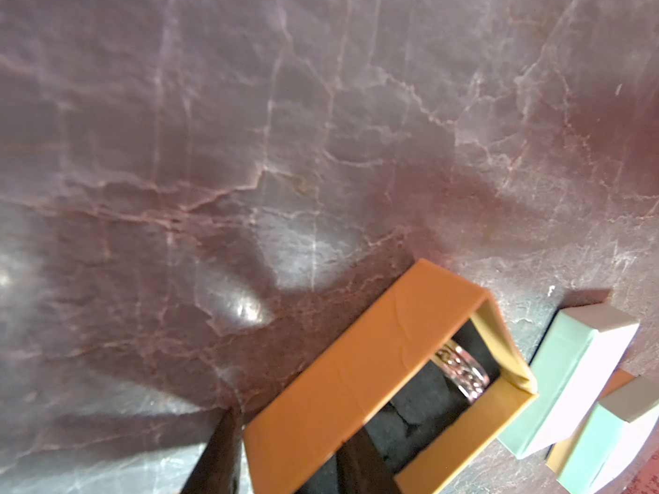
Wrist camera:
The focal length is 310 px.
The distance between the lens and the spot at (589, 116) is 12.3 cm.
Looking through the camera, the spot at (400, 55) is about 7.6 cm away.
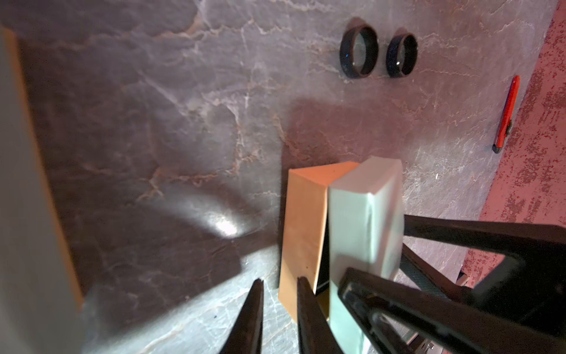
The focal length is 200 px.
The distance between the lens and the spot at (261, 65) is 8.2 cm.
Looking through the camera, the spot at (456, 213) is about 29.8 cm away.
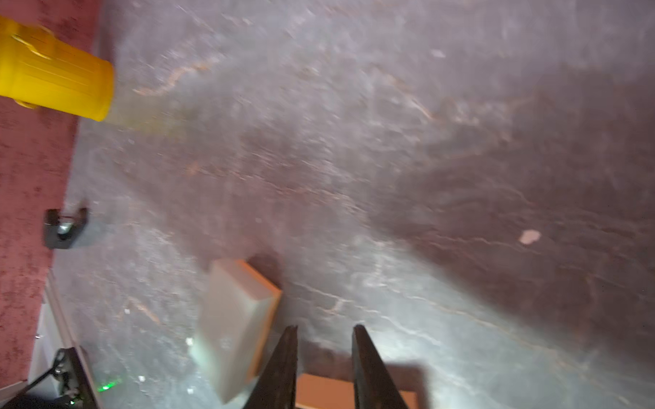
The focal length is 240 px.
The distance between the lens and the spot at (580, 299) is 10.4 cm.
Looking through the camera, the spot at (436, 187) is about 13.3 cm away.
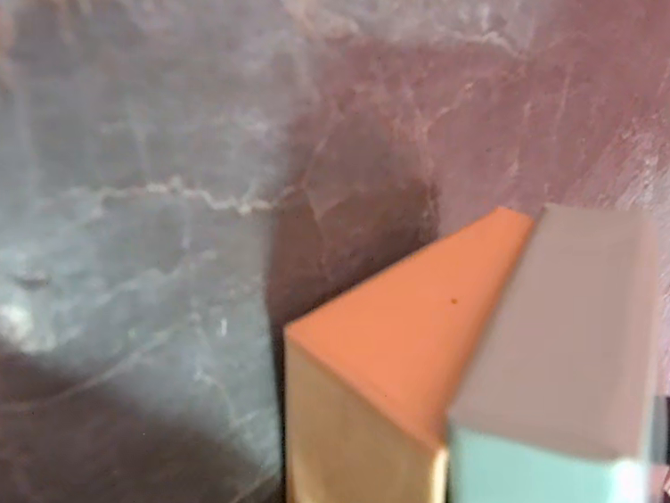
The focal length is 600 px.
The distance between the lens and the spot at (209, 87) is 6.0 cm.
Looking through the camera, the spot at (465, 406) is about 6.4 cm away.
